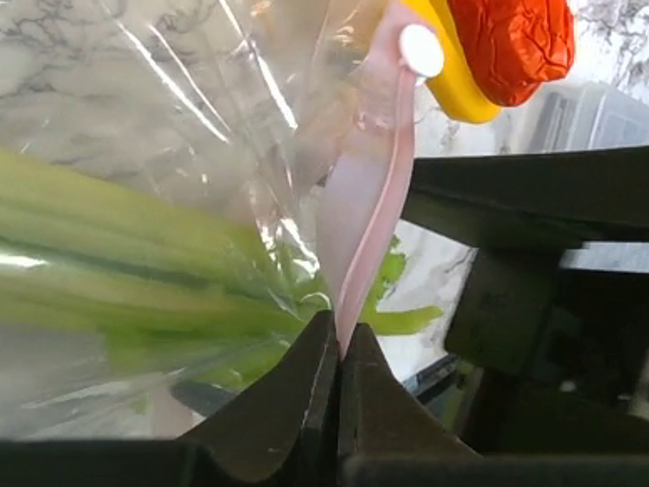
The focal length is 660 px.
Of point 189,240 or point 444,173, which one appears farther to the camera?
point 189,240

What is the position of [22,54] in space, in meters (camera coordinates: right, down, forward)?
(-0.083, -0.052, 0.186)

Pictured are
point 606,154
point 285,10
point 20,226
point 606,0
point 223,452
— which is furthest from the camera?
point 606,0

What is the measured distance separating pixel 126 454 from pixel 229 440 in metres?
0.047

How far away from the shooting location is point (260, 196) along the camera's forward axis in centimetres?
25.6

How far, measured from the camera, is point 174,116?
0.224 m

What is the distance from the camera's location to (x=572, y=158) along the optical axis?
0.509 feet

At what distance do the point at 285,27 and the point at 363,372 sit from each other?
0.171m

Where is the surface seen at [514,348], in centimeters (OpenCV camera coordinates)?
(5.4, 3.0, 18.2)

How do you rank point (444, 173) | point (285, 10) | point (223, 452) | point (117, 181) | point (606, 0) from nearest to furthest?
point (223, 452), point (444, 173), point (117, 181), point (285, 10), point (606, 0)

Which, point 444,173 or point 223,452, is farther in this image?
point 444,173

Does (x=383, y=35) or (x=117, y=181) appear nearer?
(x=383, y=35)

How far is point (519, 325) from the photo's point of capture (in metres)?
0.184

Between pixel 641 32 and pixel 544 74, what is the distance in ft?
1.070

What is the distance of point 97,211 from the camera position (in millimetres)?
208

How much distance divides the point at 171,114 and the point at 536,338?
0.452 ft

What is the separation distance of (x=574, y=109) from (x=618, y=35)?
12.2cm

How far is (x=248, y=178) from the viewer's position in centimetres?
25.3

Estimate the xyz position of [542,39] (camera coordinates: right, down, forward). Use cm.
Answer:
(7.2, -6.7, 21.3)

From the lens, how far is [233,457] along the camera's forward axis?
74 mm

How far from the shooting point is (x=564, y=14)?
215mm

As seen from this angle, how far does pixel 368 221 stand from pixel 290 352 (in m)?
0.052

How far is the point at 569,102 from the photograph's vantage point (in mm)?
380
